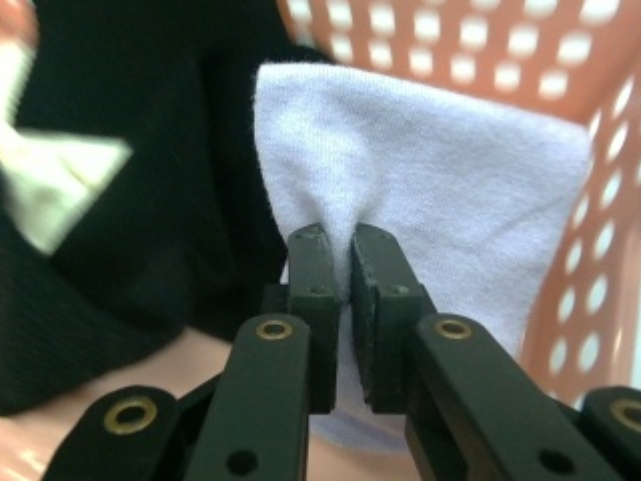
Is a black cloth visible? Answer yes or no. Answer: Yes
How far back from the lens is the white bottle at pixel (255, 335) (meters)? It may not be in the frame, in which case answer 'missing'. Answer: missing
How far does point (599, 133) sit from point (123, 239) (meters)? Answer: ~0.139m
